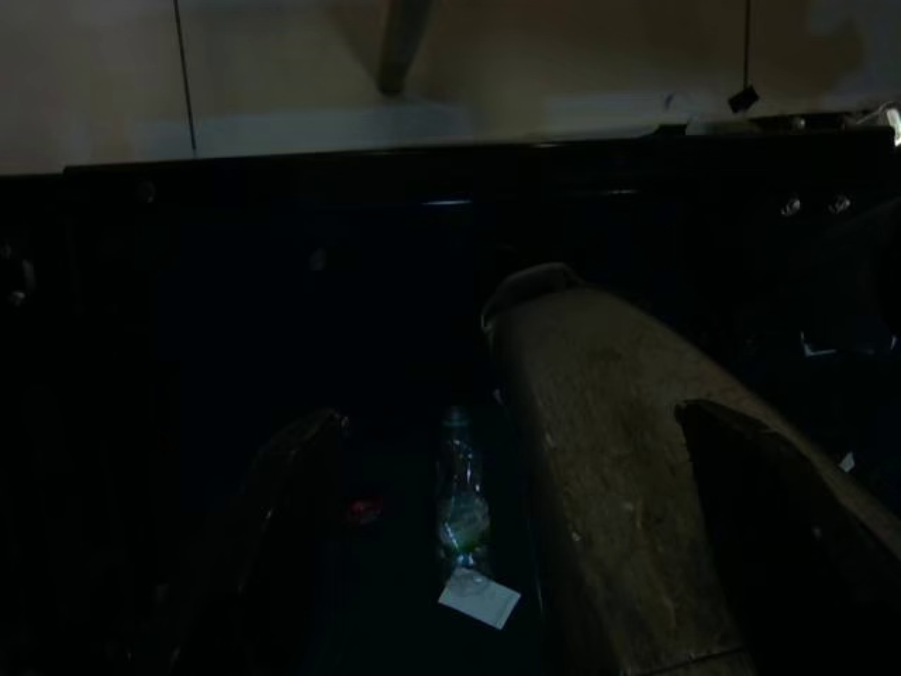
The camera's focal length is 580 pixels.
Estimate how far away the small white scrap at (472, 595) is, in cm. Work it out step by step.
Real size ≈ 6.5 cm
Edge pixels: (448, 583), (509, 613)
Size in pixels = sqrt((509 - 448)^2 + (613 - 583)^2) = 68 px
Depth = focal length * real size / size in pixels = 580 * 6.5 / 68 = 55.4 cm
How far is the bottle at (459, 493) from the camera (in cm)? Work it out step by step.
Real size ≈ 4.0 cm
Edge pixels: (438, 493), (483, 493)
Size in pixels = 483 - 438 = 45 px
Depth = focal length * real size / size in pixels = 580 * 4.0 / 45 = 51.6 cm
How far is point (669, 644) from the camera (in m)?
0.09
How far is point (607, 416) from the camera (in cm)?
13.6
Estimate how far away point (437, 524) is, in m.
0.52
